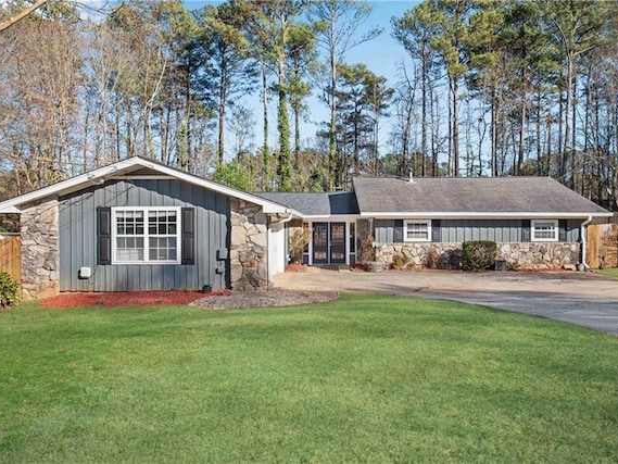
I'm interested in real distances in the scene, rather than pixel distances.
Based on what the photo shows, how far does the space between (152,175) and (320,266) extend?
957cm

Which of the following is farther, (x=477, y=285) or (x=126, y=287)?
(x=477, y=285)

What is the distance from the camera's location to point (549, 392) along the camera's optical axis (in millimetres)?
4548

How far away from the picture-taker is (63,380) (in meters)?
4.95

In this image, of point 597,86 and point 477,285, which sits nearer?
point 477,285

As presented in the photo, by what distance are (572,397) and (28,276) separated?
11.7 metres

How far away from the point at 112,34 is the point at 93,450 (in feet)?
70.3

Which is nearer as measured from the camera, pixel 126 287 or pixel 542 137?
pixel 126 287

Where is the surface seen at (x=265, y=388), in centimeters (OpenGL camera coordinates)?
(-42, -151, -467)

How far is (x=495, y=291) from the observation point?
12781 millimetres

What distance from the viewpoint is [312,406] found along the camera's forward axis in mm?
4204

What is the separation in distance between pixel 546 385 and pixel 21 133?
57.4 feet

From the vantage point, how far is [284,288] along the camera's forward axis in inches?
506

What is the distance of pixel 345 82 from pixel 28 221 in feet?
86.0

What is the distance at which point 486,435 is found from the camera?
11.9ft

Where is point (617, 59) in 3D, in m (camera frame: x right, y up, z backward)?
(15.92, 8.91, -25.12)

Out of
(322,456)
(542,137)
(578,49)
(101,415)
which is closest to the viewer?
(322,456)

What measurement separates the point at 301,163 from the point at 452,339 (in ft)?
89.5

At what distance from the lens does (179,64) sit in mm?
29311

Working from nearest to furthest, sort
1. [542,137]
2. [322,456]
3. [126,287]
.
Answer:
[322,456] < [126,287] < [542,137]

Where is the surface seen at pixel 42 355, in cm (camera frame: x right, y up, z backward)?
(-330, -154, -595)

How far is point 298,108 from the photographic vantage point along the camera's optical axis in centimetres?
3271

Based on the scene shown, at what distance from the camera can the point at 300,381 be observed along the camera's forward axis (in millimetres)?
4862
